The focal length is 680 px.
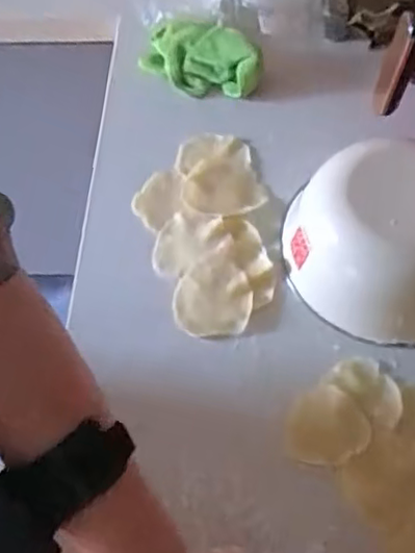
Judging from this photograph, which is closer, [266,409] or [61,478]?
[61,478]

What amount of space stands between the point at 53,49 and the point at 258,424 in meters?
0.587

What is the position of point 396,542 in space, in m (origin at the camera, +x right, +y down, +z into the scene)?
(0.138, 0.191, 0.502)

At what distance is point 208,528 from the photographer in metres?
0.519

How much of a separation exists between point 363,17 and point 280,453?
452 mm

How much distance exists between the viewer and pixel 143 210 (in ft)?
2.179

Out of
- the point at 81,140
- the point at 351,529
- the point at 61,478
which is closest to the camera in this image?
the point at 61,478

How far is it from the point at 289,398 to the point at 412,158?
0.728 feet

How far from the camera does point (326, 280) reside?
0.583 m

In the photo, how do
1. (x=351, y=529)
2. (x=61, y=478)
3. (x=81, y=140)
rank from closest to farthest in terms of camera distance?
(x=61, y=478) < (x=351, y=529) < (x=81, y=140)

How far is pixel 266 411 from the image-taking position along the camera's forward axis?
1.812ft

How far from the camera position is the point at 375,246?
0.554 m

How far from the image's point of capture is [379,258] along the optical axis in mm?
555

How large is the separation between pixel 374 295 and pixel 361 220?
64 millimetres

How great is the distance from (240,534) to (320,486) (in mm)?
69

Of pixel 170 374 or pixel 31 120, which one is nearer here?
pixel 170 374

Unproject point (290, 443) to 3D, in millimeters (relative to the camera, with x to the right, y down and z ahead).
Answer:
(66, 128, 539)

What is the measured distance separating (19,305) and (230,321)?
0.749ft

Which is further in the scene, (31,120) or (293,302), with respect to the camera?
(31,120)

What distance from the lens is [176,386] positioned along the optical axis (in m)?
0.569

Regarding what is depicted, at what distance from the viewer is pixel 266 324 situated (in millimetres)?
590

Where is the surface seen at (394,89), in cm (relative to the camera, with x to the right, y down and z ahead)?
(17.8, -17.7, 61.7)

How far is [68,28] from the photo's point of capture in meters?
0.873
